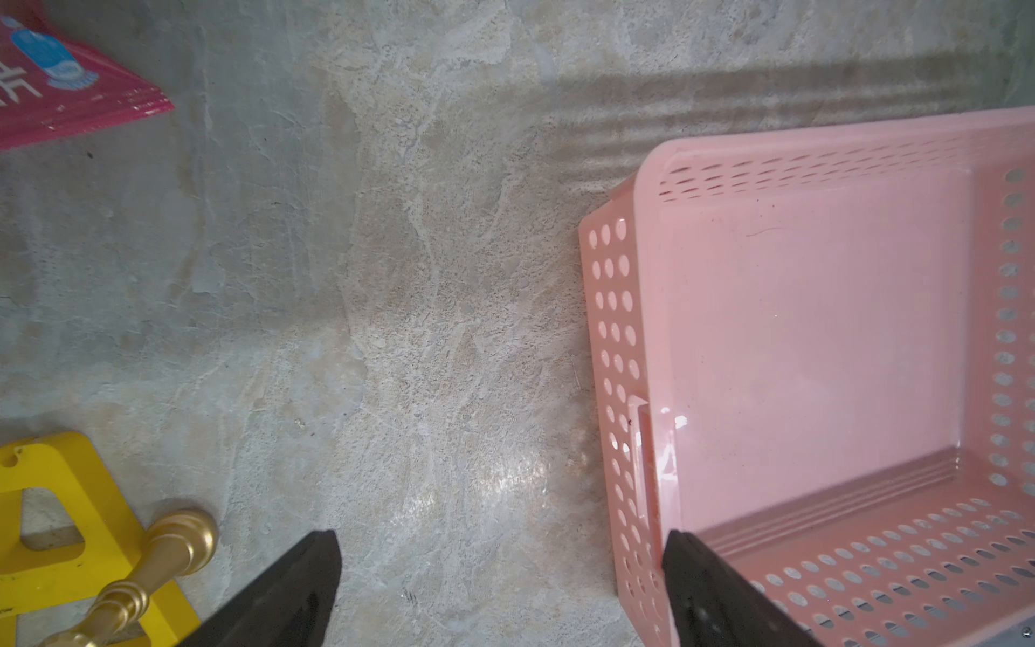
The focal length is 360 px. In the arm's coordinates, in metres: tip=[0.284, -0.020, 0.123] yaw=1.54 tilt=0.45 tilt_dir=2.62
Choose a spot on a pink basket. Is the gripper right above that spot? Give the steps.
Pink basket: pixel (613, 335)
Spot straight below the gripper: (458, 417)
Offset right in the image ≈ 0.075 m
Offset up in the image ≈ 0.045 m
Image right, in the arm's axes = (cos(yaw), sin(yaw)) = (cos(1.54), sin(1.54)) = (0.031, 1.000)
Image up, in the arm's axes = (-sin(yaw), cos(yaw)) = (-1.000, 0.031)
Move = offset right × image right + offset up × image up = 0.075 × (0.031, 1.000) + 0.045 × (-1.000, 0.031) = (-0.043, 0.076) m
Target = tip + move = (0.284, -0.020) + (-0.043, 0.076) = (0.241, 0.056) m
Length of the move = √((-0.043)² + 0.076²) = 0.087 m
Lined up (within 0.02 m)? 0.087 ≥ 0.02, so no
